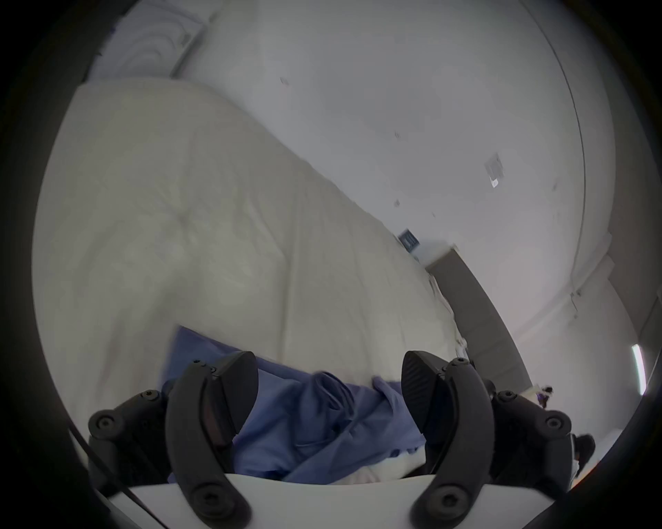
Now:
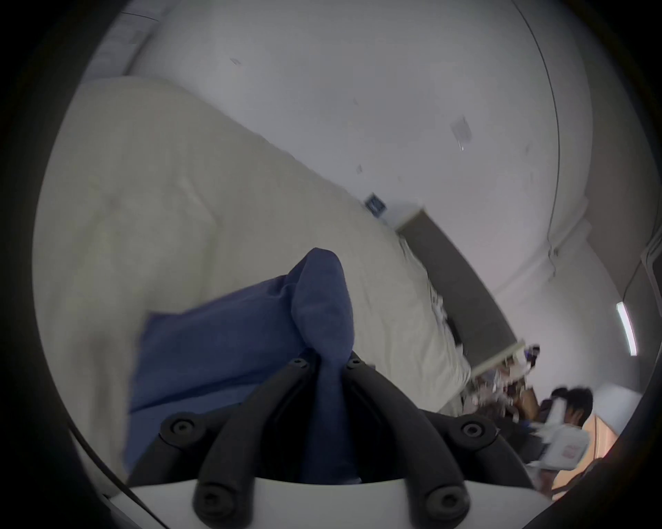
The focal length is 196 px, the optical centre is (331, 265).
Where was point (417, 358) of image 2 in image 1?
hidden
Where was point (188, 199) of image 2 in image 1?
[259, 230]
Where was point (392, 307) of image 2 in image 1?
[422, 346]
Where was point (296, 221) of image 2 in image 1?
[347, 259]
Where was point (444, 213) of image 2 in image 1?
[473, 254]
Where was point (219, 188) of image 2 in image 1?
[283, 220]
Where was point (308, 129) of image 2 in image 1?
[353, 163]
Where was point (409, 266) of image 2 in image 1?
[437, 306]
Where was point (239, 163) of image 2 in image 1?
[297, 194]
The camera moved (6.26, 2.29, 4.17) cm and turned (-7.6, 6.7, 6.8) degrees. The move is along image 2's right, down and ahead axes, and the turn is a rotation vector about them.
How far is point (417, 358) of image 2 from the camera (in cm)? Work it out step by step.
Match in image 1: hidden, so can't triangulate
Estimated depth: about 48.0 cm
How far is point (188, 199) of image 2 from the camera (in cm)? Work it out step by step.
Match in image 1: (259, 230)
Lens distortion: too large to triangulate
Estimated depth: about 25.3 cm
